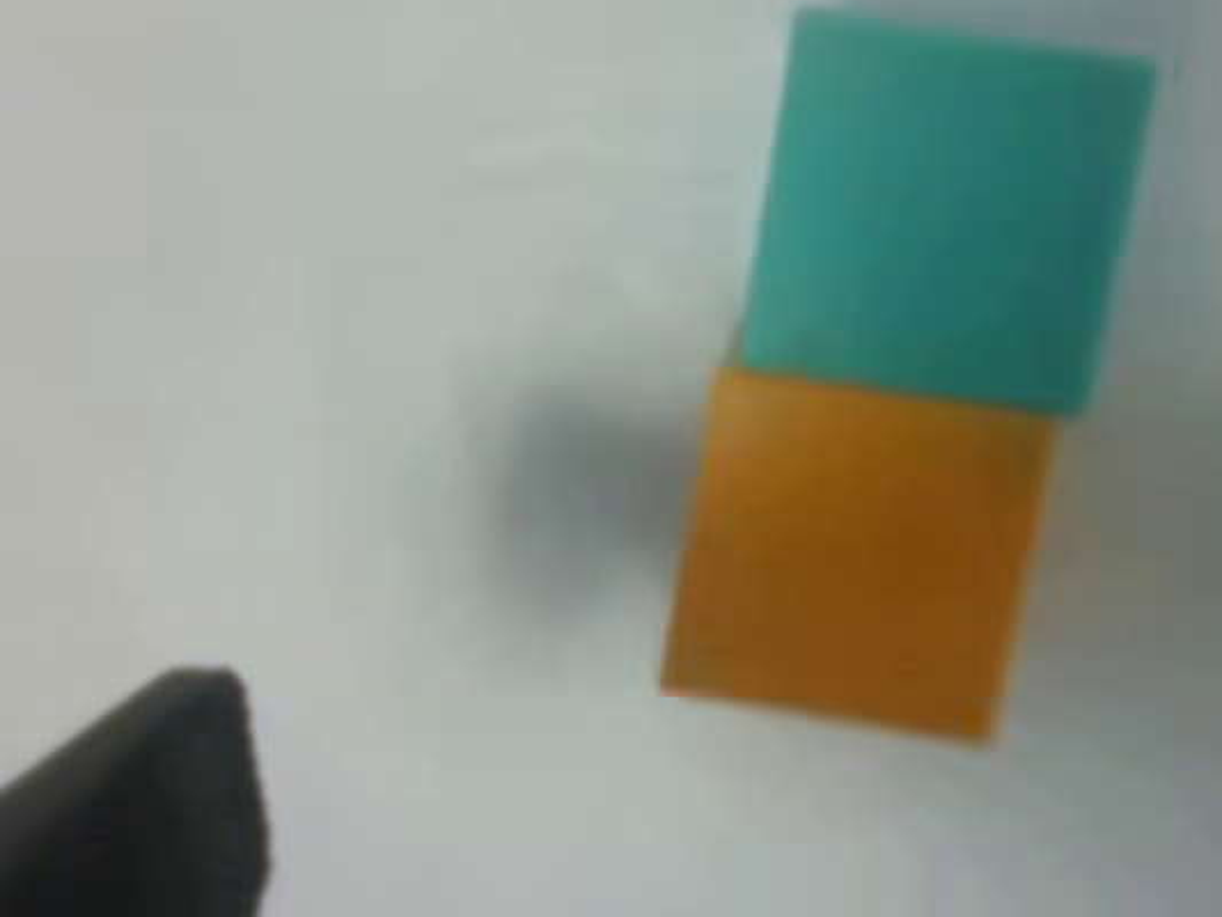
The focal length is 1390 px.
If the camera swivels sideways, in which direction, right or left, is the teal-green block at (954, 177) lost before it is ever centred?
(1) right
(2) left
2

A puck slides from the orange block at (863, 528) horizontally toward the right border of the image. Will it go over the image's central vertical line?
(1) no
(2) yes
1

